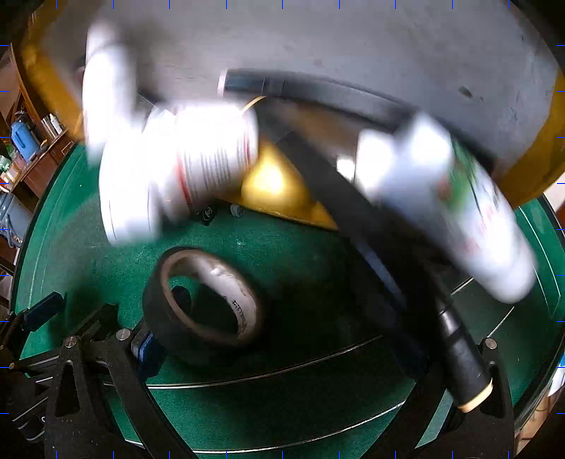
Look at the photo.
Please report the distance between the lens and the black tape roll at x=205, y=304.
About 12.6 cm.
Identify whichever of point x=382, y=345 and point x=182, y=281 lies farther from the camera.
Point x=182, y=281.
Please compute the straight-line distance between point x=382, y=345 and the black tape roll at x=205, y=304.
About 11.0 cm.
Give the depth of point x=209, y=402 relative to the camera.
About 9.3 cm.
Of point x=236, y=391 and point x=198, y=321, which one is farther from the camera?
Point x=198, y=321.
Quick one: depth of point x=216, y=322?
About 11.9 cm.
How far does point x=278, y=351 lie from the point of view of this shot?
About 10.9 cm.
